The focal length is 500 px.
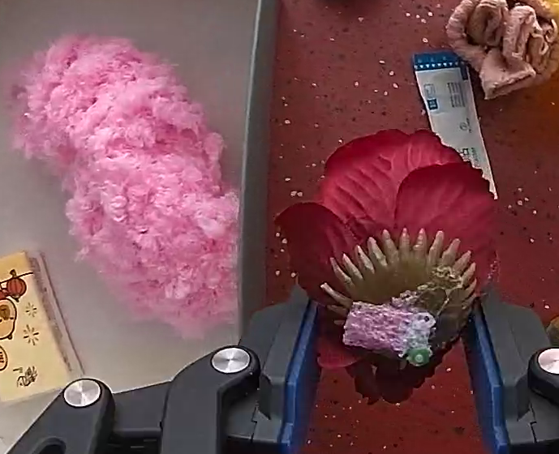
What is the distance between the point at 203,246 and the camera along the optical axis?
19.8 centimetres

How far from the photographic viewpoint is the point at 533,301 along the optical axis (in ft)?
0.803

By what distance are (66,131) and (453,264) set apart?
0.171 meters

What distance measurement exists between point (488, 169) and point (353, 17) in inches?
4.47

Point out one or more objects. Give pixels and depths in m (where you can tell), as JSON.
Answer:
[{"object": "small yellow packet", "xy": [18, 326], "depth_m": 0.234}, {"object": "red fabric flower", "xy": [391, 208], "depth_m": 0.087}, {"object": "tan cloth roll", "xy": [505, 34], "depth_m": 0.202}, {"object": "grey box", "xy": [261, 70]}, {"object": "white sachet", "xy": [456, 111], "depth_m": 0.252}]

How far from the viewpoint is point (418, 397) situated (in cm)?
24.6

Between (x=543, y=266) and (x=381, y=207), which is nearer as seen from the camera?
(x=381, y=207)

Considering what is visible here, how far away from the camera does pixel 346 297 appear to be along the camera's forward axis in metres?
0.089

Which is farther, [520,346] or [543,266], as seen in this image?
[543,266]

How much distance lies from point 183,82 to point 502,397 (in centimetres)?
23.0

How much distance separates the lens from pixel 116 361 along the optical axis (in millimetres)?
253

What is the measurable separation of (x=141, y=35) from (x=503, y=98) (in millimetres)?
208

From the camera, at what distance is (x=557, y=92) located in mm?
250

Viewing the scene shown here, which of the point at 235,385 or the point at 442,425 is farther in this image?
the point at 442,425

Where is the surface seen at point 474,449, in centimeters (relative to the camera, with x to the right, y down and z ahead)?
(9.8, 12.7, 24.2)

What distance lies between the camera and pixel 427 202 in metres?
0.085

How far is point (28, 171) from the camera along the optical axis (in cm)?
26.1

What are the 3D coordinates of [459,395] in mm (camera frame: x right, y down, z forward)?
(90, 93, 245)
